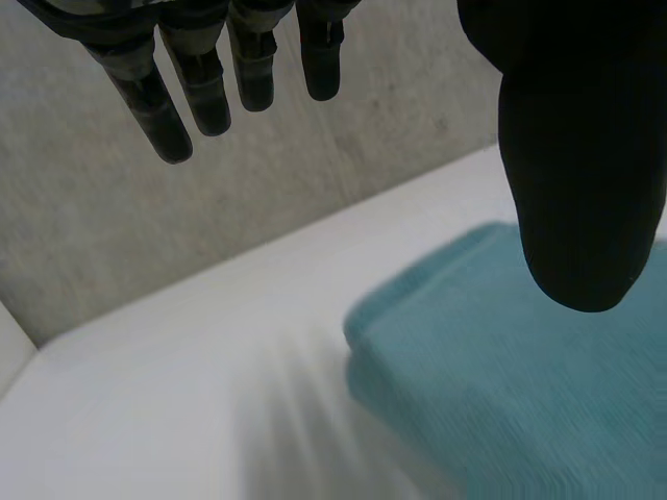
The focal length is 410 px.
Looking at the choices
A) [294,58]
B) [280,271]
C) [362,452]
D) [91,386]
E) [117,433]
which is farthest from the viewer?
[294,58]

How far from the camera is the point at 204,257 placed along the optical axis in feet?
2.283

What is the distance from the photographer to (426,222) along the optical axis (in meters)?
0.539

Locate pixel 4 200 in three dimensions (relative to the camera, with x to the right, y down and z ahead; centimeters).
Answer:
(-47.8, -7.7, 58.8)

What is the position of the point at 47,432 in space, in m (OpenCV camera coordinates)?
(-0.278, 0.174, 0.393)

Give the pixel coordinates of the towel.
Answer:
[521,386]

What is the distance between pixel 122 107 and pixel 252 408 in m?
0.504

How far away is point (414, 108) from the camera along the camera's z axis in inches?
28.80

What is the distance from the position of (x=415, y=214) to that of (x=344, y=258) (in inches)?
5.30

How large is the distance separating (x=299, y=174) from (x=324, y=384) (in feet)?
1.507

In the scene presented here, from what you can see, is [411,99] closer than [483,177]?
No

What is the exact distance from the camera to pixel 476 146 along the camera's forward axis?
78.9cm

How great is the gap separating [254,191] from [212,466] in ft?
1.594

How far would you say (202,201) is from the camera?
669 millimetres

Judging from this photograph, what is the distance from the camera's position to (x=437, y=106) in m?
0.743

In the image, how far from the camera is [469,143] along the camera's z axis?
0.782 m

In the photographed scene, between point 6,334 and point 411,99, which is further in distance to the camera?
point 411,99

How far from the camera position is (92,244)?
638mm
